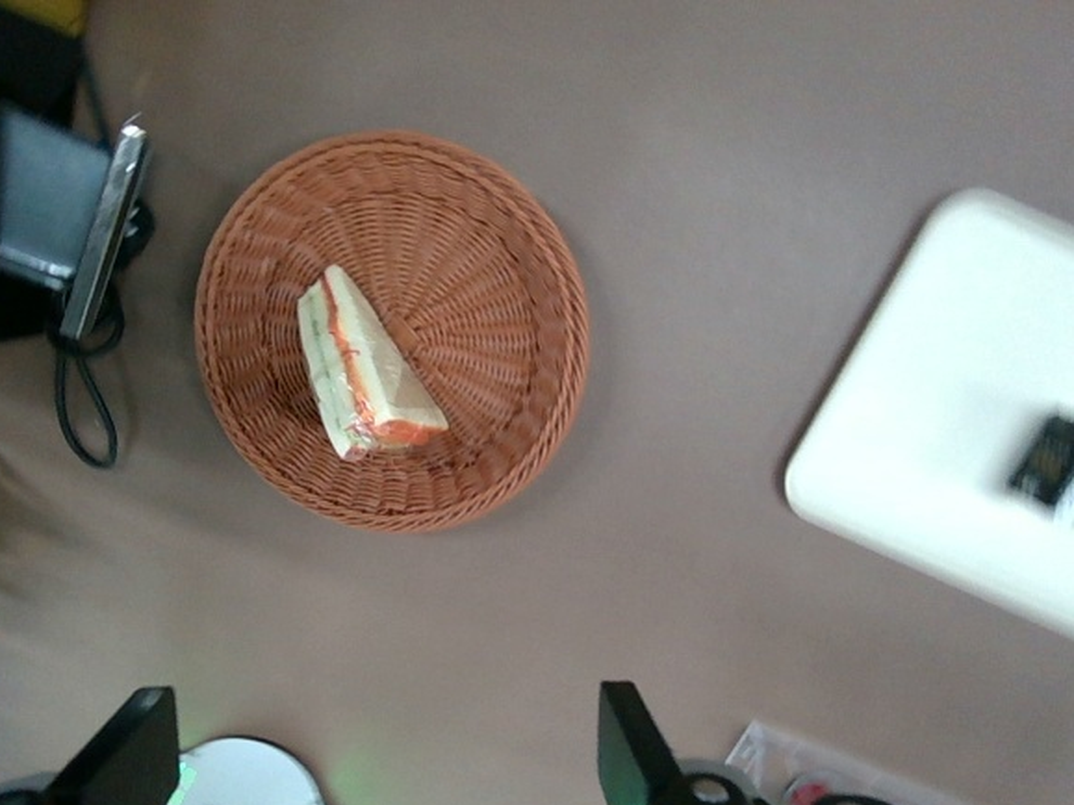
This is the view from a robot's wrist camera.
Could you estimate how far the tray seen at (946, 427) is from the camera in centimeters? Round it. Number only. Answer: 56
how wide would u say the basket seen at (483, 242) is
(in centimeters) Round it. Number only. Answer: 30
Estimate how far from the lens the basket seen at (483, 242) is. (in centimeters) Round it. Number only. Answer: 55
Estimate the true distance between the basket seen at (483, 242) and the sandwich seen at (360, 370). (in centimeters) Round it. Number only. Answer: 15
